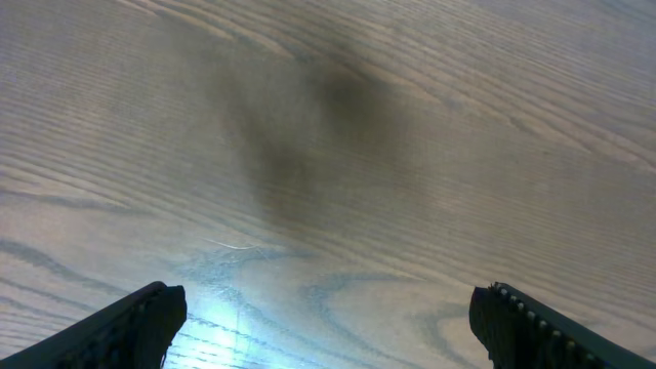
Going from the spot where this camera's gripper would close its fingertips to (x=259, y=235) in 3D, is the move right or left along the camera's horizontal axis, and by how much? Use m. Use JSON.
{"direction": "left", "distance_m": 0.062}

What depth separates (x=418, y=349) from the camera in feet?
0.99

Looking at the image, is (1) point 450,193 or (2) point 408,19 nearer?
(1) point 450,193

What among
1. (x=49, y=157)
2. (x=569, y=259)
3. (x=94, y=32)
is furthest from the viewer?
(x=569, y=259)

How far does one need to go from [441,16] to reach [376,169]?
0.19 m

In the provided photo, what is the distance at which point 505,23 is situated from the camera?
37.9cm

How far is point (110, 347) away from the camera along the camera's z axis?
2.79 inches

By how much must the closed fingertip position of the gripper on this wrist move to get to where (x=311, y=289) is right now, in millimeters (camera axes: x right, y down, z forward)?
(-16, 59, 202)

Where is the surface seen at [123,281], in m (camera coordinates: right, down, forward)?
(-0.172, 0.080, 0.274)

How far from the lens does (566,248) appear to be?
343 millimetres

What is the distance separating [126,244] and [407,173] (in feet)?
0.85

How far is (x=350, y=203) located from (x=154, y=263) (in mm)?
178

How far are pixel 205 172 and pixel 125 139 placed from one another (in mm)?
75

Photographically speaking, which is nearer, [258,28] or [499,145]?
[258,28]

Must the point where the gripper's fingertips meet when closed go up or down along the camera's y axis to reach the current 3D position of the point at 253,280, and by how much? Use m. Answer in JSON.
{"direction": "down", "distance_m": 0.049}

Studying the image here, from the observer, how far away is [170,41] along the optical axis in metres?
0.31

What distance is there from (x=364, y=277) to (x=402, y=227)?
0.06 meters

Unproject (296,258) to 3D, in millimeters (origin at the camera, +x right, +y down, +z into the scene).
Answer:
(-30, 66, 300)

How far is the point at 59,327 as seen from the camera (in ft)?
0.86

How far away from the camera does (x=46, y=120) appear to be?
28.5 centimetres

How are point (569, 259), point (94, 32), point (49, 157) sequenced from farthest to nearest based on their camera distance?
point (569, 259) > point (94, 32) > point (49, 157)

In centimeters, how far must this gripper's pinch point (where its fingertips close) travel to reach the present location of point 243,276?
21.4

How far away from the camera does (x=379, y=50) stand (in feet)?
1.14

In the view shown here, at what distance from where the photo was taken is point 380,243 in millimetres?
314

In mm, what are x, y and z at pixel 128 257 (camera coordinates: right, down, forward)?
(-170, 61, 278)

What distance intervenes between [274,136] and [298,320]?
6.60 inches

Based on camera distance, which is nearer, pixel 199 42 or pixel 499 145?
pixel 199 42
